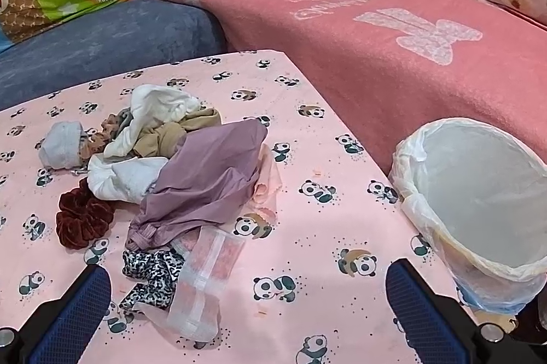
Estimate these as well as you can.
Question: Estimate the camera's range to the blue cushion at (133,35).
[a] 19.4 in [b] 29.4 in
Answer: b

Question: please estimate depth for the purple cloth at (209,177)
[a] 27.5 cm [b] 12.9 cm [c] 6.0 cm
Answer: a

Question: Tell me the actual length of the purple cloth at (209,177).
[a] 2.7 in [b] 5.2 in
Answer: b

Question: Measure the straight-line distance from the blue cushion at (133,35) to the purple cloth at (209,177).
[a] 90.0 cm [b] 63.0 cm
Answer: b

